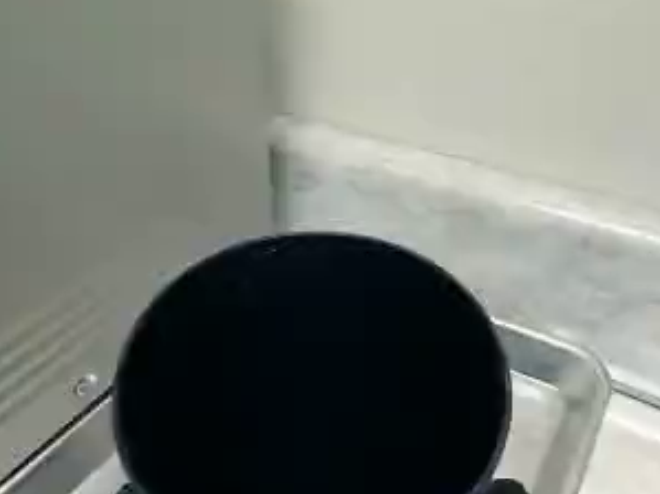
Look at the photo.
Am I right that the surface at x=603, y=402 is closer to the camera than the surface at x=29, y=283, or not? -> no
Work out how far the surface at x=614, y=475 is from the camera's viewpoint. -> approximately 27.2 cm
If you measured from the camera, would the surface at x=115, y=45 or the surface at x=281, y=170 be closer? -> the surface at x=115, y=45
Estimate the camera's range to the surface at x=599, y=437. -> approximately 29.2 cm
How far is the surface at x=142, y=162 from where the picture was taken? -> approximately 27.2 cm
